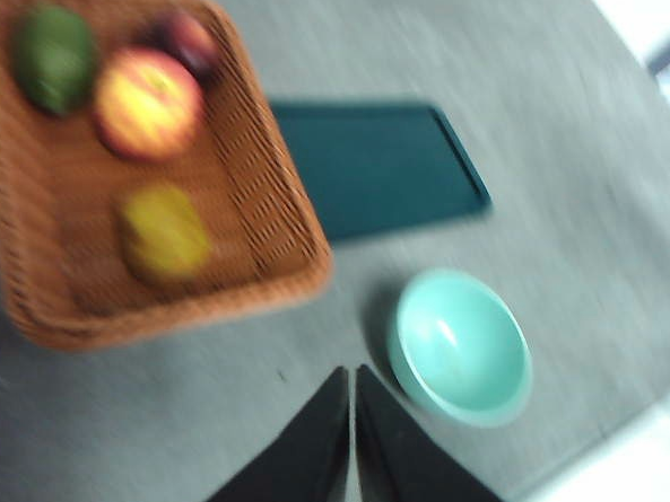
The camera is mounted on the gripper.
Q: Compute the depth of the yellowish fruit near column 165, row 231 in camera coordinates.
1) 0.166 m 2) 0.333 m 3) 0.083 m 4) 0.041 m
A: 2)
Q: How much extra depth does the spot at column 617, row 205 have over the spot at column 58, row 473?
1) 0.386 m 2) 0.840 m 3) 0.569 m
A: 1)
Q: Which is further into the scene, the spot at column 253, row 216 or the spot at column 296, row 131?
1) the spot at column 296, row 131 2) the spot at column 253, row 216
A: 1)
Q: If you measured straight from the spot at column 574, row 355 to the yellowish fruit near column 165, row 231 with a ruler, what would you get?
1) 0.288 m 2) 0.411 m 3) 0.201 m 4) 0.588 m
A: 2)
